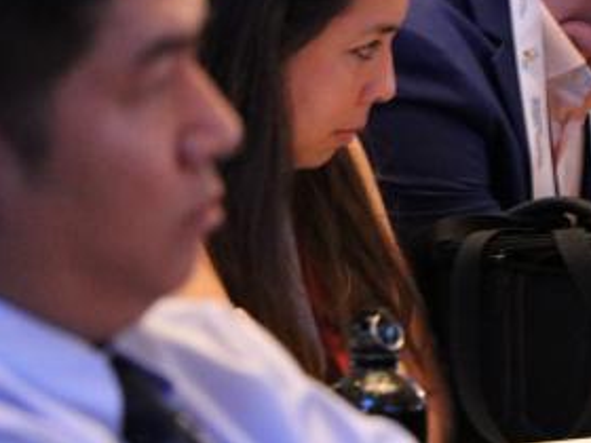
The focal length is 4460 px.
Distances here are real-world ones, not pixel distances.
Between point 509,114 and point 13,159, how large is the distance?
10.2 feet

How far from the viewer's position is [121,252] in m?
2.26

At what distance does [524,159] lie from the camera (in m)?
5.31

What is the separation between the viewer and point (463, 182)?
5.15 metres

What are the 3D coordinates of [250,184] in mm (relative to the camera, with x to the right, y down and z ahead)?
(-43, -35, 4198)

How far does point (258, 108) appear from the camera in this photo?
4.22 meters

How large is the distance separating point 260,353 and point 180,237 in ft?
1.03

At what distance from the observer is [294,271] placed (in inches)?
167

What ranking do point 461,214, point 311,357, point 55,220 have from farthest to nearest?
point 461,214 > point 311,357 > point 55,220

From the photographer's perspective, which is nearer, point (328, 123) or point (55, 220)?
point (55, 220)

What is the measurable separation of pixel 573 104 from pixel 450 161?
0.33m

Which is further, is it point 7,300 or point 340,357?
point 340,357

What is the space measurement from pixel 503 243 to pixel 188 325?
7.11 ft

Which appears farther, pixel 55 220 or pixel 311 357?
pixel 311 357

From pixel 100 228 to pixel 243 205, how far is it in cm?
192

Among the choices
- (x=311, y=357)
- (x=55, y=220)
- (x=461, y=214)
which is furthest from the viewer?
(x=461, y=214)

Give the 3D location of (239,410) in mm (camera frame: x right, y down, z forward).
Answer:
(-32, 108, 2545)

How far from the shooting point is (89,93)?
2.24m

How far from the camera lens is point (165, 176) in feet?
7.39

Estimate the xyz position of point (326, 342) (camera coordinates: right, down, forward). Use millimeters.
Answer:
(31, 123, 4528)

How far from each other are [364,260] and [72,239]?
2367 mm

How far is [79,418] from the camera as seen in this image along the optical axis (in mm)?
2234

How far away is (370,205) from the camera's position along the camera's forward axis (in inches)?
182
